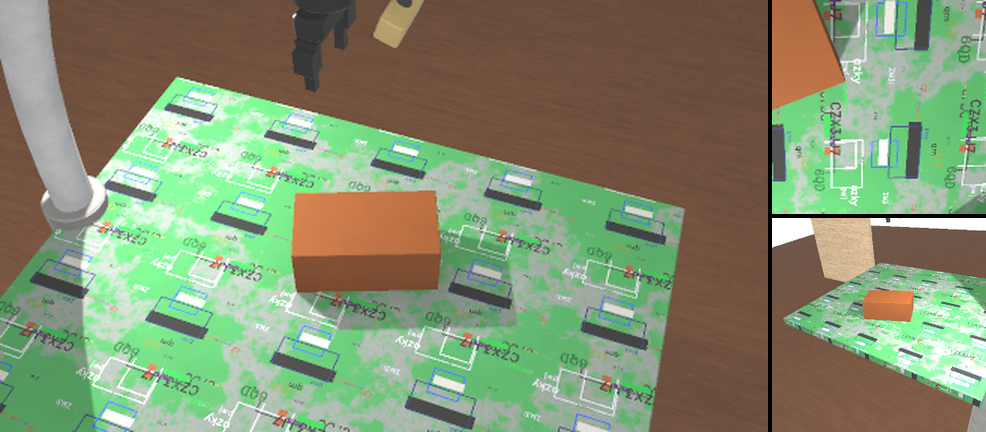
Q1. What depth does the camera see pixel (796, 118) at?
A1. 18.7 in

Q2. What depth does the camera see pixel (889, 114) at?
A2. 19.5 in

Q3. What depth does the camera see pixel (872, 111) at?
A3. 19.3 in

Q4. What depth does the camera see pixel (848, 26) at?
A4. 17.5 in

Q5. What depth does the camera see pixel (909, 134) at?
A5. 20.1 in

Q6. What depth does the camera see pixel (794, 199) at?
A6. 20.5 in

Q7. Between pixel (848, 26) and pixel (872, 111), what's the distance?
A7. 4.5 in

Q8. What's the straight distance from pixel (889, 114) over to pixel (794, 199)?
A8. 7.0 in

